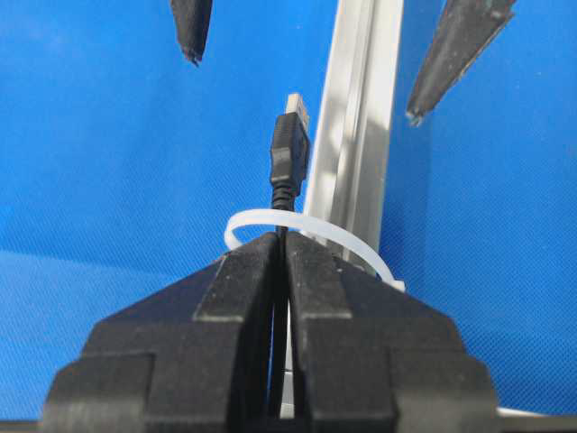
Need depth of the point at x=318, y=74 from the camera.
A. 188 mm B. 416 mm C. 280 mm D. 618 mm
C

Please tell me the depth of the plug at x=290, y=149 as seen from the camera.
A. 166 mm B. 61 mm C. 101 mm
A

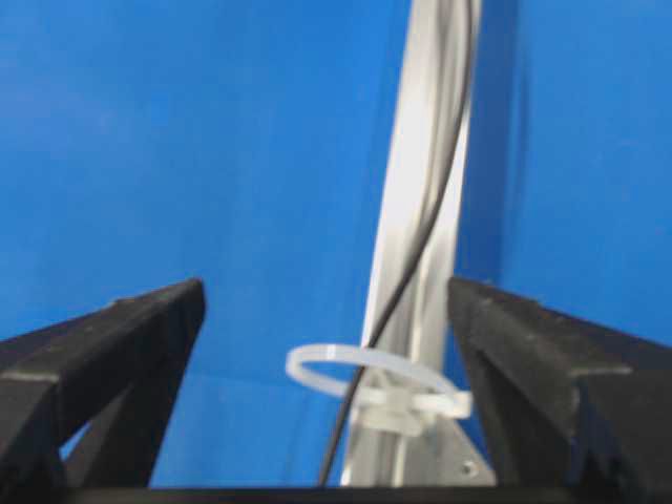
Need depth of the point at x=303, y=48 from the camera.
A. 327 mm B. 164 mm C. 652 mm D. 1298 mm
A

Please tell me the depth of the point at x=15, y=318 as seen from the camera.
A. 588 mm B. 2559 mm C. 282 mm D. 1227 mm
C

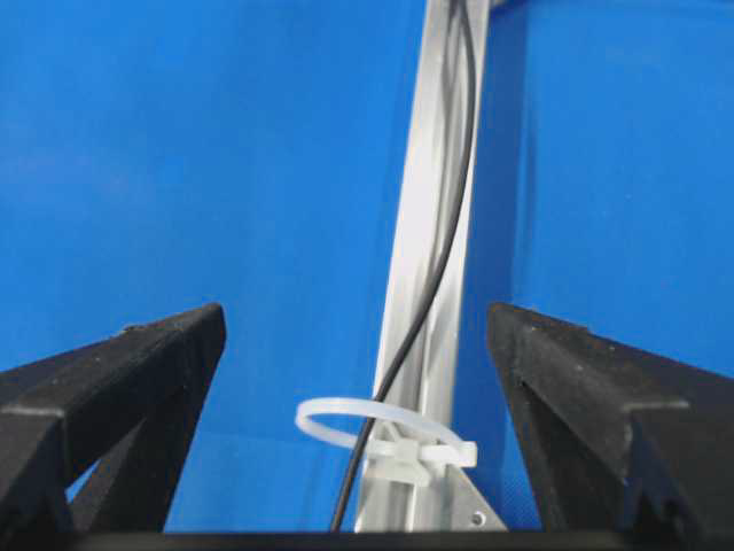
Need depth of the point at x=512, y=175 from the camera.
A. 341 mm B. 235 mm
A

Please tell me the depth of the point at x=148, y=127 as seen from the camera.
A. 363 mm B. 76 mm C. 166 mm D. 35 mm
A

